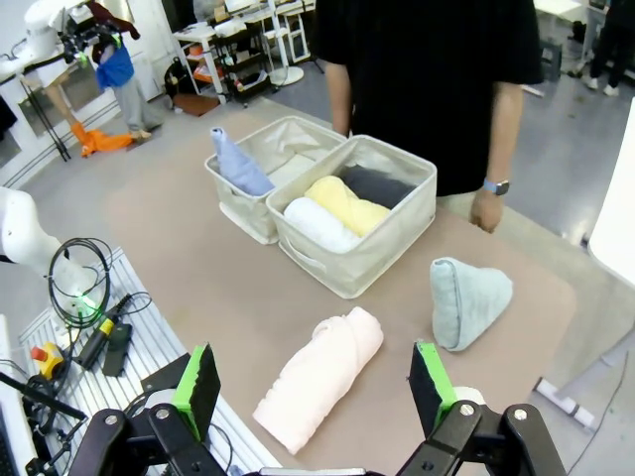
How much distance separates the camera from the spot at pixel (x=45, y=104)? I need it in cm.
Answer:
About 297.3 centimetres
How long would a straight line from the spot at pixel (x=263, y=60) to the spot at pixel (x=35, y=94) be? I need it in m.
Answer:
About 2.600 metres
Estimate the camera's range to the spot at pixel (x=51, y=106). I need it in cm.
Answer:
About 304.3 centimetres
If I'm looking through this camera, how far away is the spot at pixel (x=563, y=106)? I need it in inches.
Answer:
About 99.9 inches
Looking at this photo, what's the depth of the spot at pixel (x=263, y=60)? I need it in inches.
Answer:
About 120.5 inches
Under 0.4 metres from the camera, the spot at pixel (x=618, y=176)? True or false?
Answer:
False
